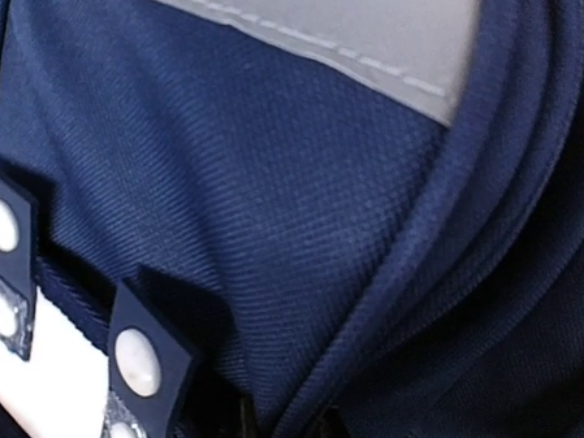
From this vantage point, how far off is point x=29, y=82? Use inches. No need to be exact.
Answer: It's about 4 inches away.
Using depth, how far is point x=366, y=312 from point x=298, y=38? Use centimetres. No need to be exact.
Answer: It's about 5 centimetres.
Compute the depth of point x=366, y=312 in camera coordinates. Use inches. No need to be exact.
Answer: Approximately 3 inches.
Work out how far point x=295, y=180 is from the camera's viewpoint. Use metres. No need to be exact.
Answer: Roughly 0.07 metres from the viewpoint.
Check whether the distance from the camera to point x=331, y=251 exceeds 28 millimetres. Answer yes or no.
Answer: Yes.
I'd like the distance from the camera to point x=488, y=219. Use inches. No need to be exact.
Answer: It's about 3 inches away.
